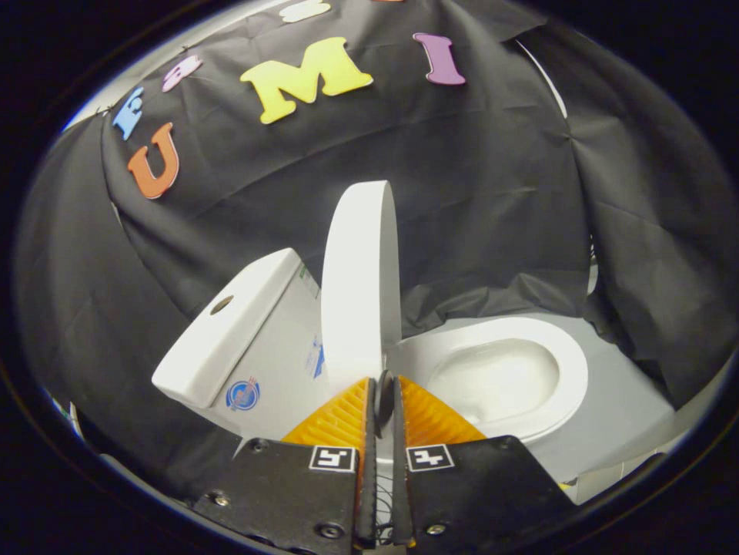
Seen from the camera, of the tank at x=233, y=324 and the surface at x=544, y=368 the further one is the surface at x=544, y=368.
